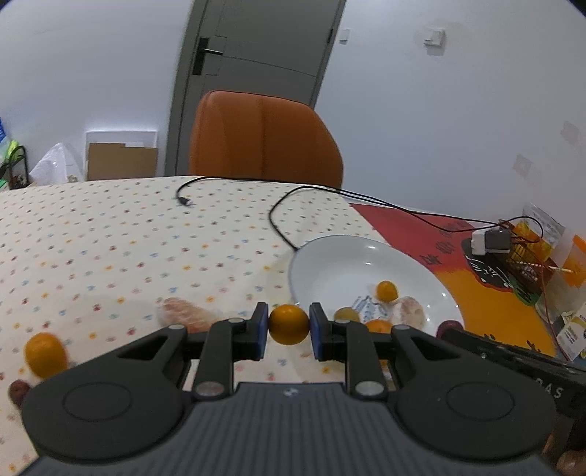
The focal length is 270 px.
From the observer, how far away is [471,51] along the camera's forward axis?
0.60 m

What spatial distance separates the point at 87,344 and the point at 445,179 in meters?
0.99

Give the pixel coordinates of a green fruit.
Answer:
(346, 313)

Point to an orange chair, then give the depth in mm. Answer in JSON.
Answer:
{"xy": [264, 139], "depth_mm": 639}

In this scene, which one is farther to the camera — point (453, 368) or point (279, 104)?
point (279, 104)

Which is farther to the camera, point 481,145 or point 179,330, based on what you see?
point 481,145

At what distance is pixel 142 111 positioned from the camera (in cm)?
121.5

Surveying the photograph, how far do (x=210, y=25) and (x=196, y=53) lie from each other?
0.18 m

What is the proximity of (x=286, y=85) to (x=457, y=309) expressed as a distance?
1.56 meters

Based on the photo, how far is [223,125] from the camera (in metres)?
0.51

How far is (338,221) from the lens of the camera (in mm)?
448

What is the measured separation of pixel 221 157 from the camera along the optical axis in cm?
50.8

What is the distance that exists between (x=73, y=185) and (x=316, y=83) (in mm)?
1546

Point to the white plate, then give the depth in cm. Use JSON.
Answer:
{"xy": [329, 256], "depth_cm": 30.8}

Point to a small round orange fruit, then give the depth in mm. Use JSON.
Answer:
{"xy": [289, 325], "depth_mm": 126}

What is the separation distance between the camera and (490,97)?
58.8 centimetres

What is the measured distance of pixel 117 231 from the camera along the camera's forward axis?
0.919ft

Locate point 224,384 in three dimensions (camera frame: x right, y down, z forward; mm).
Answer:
(-17, 35, 61)

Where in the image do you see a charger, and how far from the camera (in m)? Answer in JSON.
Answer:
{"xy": [491, 241], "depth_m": 0.474}

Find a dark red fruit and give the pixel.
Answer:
(16, 390)

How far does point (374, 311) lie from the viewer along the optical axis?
278mm

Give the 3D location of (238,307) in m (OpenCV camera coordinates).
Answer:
(-0.047, 0.057, 0.242)

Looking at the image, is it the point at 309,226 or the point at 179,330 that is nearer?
the point at 179,330
